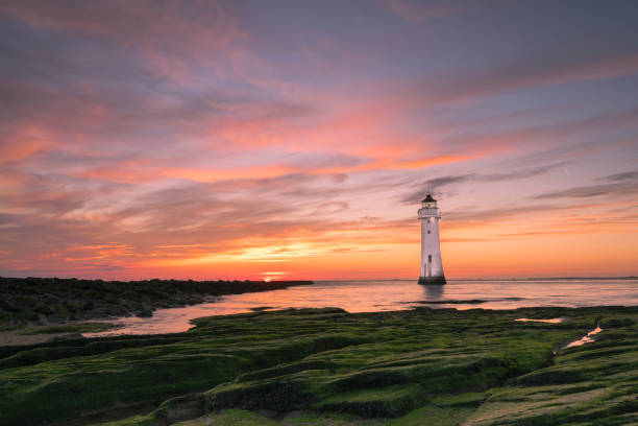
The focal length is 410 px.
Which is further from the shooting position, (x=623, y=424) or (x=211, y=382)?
(x=211, y=382)

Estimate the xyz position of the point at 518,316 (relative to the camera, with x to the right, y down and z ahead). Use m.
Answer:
(14.56, 7.56, 29.70)

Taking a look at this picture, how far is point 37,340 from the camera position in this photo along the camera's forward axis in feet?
71.5

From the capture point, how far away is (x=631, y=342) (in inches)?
523

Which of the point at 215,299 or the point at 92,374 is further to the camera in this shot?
the point at 215,299

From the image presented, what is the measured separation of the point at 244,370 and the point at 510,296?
65.0 metres

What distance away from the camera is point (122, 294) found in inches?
1983

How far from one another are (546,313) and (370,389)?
27.0 metres

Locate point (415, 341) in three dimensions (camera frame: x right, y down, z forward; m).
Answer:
(4.05, 5.41, 17.11)

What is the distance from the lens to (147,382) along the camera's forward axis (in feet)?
41.2

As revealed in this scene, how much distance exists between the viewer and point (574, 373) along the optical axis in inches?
390

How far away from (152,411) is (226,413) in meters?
2.34

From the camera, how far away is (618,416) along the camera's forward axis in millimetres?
6441

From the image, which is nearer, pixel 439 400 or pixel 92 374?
pixel 439 400

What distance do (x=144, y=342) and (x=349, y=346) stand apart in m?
9.50

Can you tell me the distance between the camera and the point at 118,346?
18.0 metres

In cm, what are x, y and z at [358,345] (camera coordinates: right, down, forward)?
(167, 562, 1738)

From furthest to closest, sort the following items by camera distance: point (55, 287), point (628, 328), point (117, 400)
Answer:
point (55, 287) → point (628, 328) → point (117, 400)

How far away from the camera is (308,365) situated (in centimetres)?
1207

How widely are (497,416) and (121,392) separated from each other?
10.3 m

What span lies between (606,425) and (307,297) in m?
70.1

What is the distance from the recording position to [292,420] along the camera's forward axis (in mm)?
8859

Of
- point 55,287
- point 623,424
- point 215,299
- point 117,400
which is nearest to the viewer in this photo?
point 623,424
